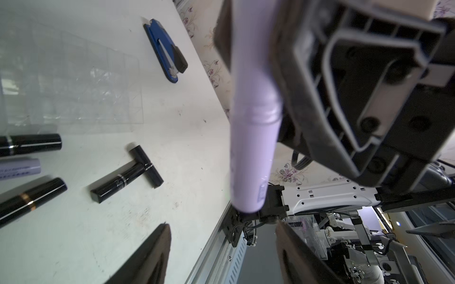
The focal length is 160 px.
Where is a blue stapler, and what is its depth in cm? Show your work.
Pixel: (171, 58)
Endpoints: (156, 54), (175, 45)
Span in pixels = √((175 − 156)² + (54 − 45)²) = 21 px
True span ≈ 5.9 cm
Distance from the camera = focal length × true span / span in pixels = 160 × 5.9 / 21 = 45.0 cm
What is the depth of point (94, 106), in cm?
25.7
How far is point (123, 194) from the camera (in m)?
0.250
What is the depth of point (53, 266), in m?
0.170
